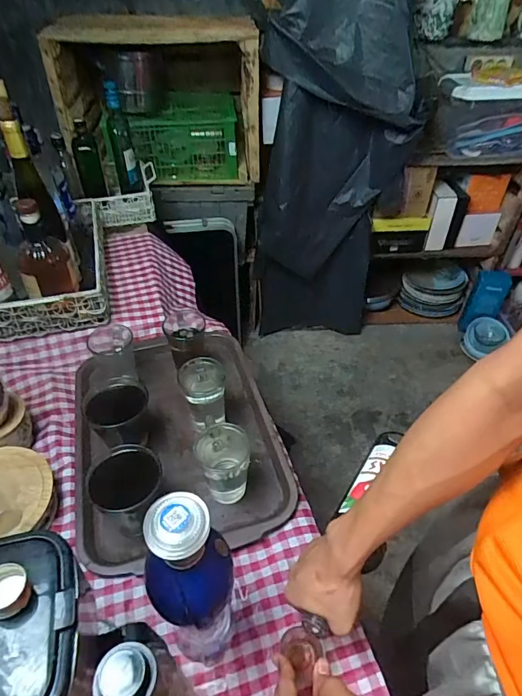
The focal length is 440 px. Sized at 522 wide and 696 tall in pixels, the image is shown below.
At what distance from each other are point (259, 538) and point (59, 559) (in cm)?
29.9

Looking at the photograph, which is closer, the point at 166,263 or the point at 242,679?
the point at 242,679

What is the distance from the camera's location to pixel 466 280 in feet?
5.775

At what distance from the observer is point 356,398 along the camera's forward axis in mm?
1628

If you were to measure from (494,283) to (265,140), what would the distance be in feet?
3.401

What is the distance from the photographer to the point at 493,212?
1.591 metres

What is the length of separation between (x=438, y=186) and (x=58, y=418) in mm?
1384

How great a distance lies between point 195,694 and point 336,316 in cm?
151.5

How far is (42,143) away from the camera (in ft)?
3.544

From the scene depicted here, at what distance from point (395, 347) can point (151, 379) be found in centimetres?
127.1

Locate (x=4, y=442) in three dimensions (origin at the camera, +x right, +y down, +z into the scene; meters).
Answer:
(-0.368, 0.136, 0.633)

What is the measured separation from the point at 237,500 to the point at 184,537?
0.989 feet

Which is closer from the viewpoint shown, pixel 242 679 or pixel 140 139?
pixel 242 679

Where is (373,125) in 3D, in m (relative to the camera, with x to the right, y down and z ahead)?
(0.325, -0.645, 1.281)

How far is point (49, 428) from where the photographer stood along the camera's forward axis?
70.5 centimetres

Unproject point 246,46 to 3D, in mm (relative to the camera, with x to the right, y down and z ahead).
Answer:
(-39, -797, 1168)

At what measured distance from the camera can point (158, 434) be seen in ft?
2.264

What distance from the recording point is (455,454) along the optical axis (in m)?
0.363

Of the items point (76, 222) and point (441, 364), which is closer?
point (76, 222)

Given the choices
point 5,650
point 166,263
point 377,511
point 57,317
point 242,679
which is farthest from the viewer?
point 166,263

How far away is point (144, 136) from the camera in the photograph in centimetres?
131.9

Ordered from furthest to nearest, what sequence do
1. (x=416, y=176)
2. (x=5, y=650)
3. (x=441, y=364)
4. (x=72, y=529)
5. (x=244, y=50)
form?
1. (x=441, y=364)
2. (x=416, y=176)
3. (x=244, y=50)
4. (x=72, y=529)
5. (x=5, y=650)

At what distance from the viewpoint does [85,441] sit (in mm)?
632
